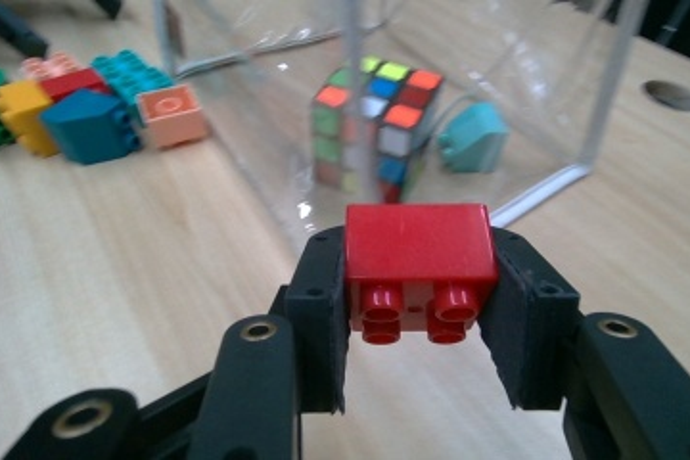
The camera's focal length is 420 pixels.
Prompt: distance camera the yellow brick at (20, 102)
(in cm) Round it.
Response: 23 centimeters

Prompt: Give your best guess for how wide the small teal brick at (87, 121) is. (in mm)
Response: 41 millimeters

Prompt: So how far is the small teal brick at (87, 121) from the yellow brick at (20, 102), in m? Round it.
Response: 0.04 meters

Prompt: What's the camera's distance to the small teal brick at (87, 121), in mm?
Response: 230 millimeters

